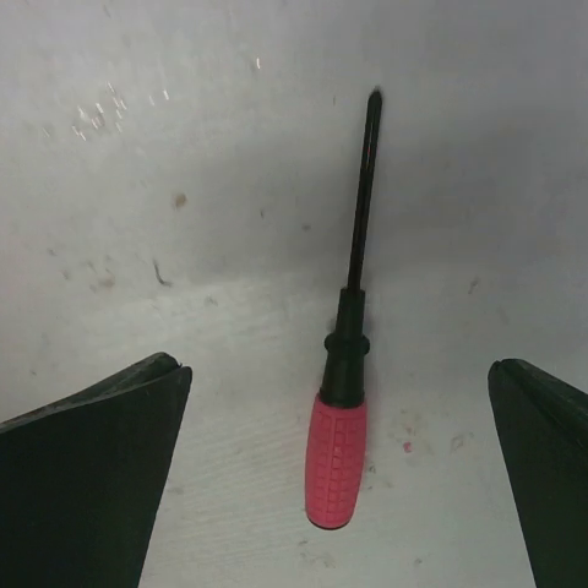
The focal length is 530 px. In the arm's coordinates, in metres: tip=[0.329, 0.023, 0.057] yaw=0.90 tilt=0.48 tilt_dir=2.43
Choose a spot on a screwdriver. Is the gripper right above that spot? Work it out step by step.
Screwdriver: pixel (337, 415)
Where the gripper would land: (334, 295)
Gap right in the image ≈ 0.000 m
Gap up in the image ≈ -0.042 m
Image right, in the arm's axes = (cos(yaw), sin(yaw)) = (cos(0.90), sin(0.90)) = (0.622, 0.783)
Image up, in the arm's axes = (-sin(yaw), cos(yaw)) = (-0.783, 0.622)
Move = gap right · image right + gap up · image up = 0.000 · (0.622, 0.783) + (-0.042) · (-0.783, 0.622) = (0.033, -0.026) m
New position = tip + move = (0.329, 0.023) + (0.033, -0.026) = (0.362, -0.003) m
Length of the move = √(0.033² + (-0.026)²) = 0.042 m
Lined up (within 0.02 m)? 0.042 ≥ 0.02, so no
